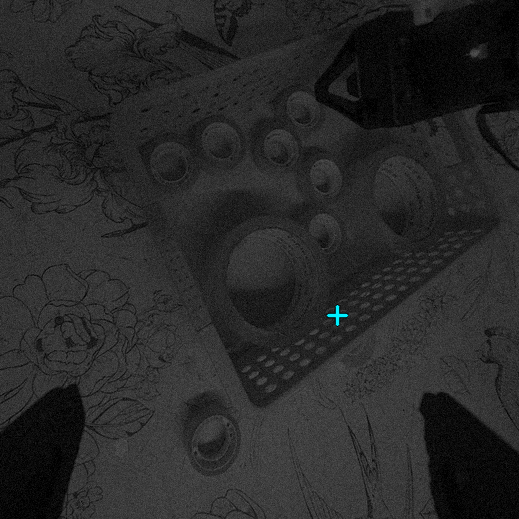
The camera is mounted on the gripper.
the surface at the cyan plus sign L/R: right
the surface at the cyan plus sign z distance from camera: 12 inches
